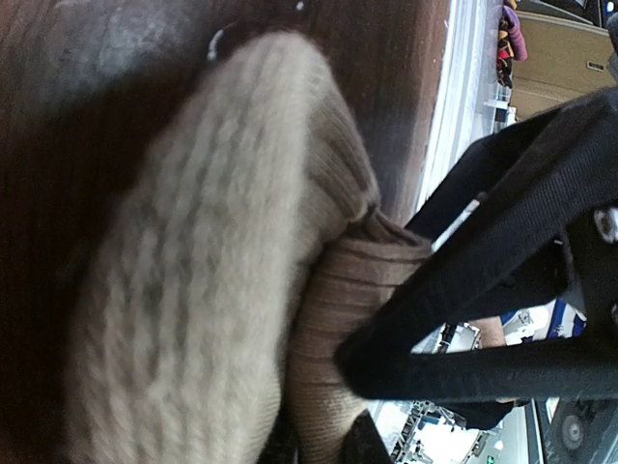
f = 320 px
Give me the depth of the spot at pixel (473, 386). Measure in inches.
2.4 inches

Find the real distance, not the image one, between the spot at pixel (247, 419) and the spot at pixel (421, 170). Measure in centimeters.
13.8 centimeters

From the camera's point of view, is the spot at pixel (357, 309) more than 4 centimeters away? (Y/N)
Y

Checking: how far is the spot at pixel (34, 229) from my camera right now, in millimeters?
27 millimeters

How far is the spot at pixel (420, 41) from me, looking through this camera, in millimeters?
110 millimeters

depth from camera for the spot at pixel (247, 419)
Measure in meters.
0.056 meters

